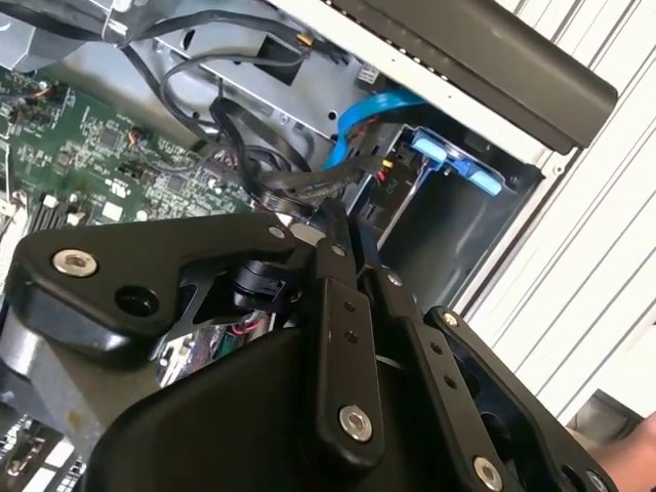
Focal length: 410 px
1. If you stretched a string from the point at (318, 354) straight to the point at (521, 384), how long would it be in cm?
About 5.8cm, straight-line.
2. Find the distance between the point at (318, 354) and the camera. Answer in cm.
About 7.7cm.
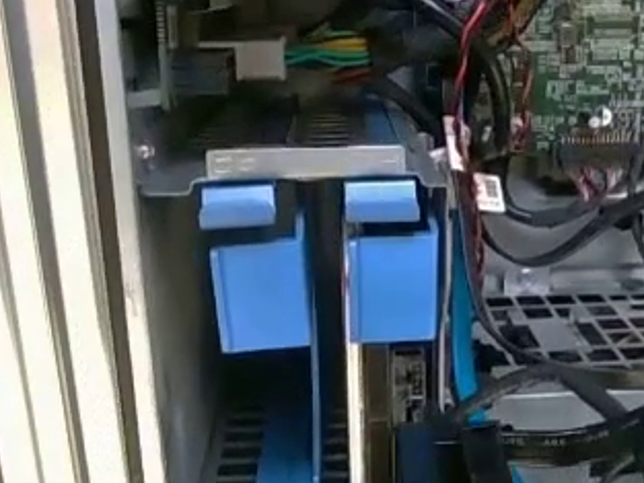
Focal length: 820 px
3. If you stretched a string from the point at (173, 1) straight to the point at (449, 142), how long would it be in cm?
About 11.3cm, straight-line.
4. Find the distance between the point at (27, 249) and the camera. Answer in cm.
About 34.5cm.
